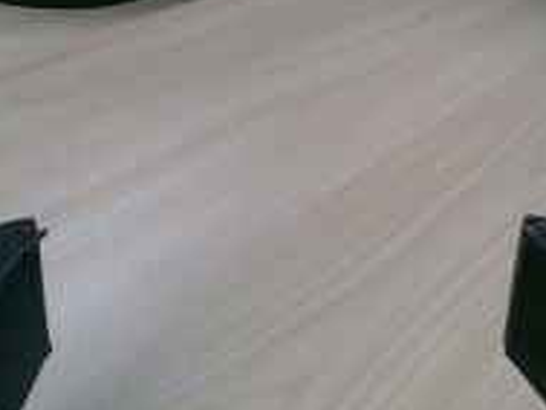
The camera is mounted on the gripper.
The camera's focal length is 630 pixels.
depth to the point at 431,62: 26 centimeters
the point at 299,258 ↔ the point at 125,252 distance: 5 centimeters
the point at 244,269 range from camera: 17 centimeters
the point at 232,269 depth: 17 centimeters
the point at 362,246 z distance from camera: 20 centimeters
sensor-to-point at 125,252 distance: 16 centimeters
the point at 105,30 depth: 20 centimeters
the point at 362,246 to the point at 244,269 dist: 4 centimeters
